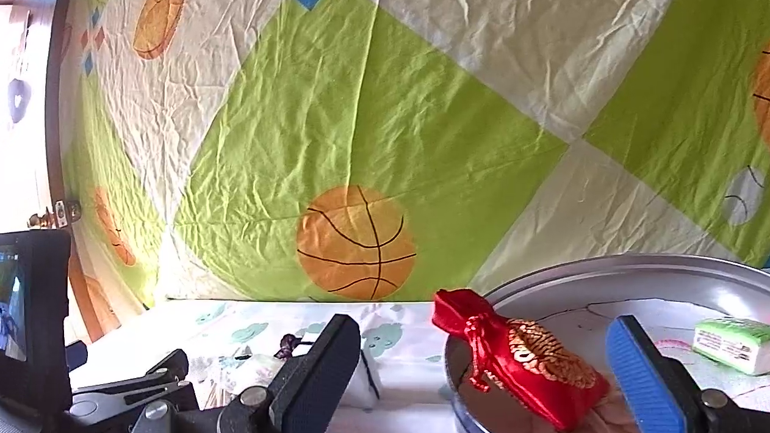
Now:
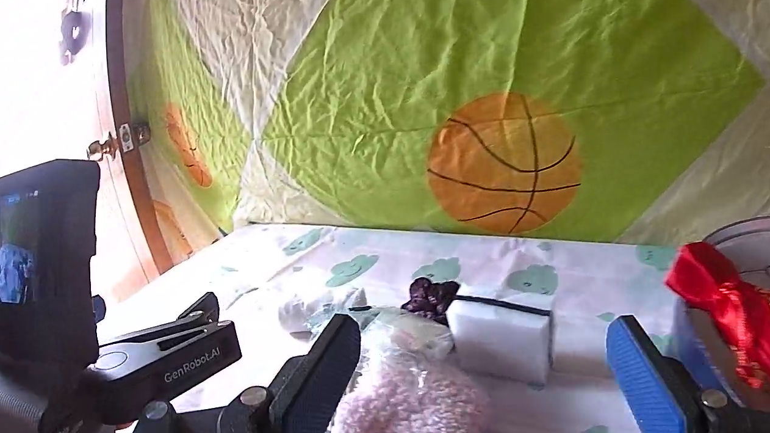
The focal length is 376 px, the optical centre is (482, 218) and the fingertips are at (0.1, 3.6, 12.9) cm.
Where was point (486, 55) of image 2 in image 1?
[330, 155]
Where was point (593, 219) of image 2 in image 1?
[436, 281]
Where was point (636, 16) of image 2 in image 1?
[441, 111]
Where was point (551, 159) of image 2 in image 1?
[388, 235]
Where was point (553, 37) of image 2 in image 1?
[378, 137]
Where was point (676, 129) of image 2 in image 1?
[489, 199]
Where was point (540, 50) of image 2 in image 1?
[369, 149]
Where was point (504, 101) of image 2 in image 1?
[346, 191]
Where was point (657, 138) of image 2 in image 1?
[473, 208]
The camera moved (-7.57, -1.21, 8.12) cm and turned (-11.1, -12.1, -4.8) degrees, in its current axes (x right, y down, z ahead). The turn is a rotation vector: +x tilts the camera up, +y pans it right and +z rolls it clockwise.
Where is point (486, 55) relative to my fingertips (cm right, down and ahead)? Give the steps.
Same point in image 1: (330, 155)
Lens distortion: too large to triangulate
Depth by eye ≈ 29.4 cm
Right of the camera ≈ 0.4 cm
Down from the camera ≈ -13.6 cm
From the fingertips = (right, down, depth) − fingertips = (0.4, -13.6, 29.4) − (0.1, 3.6, 12.9) = (0.3, -17.2, 16.5) cm
Would closing now pinch that exact spot? no
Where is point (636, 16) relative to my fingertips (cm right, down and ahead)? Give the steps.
Same point in image 1: (441, 111)
Lens distortion: too large to triangulate
Depth by eye ≈ 24.6 cm
Right of the camera ≈ 12.1 cm
Down from the camera ≈ -15.9 cm
From the fingertips = (right, down, depth) − fingertips = (12.1, -15.9, 24.6) − (0.1, 3.6, 12.9) = (12.0, -19.5, 11.7) cm
Would closing now pinch that exact spot? no
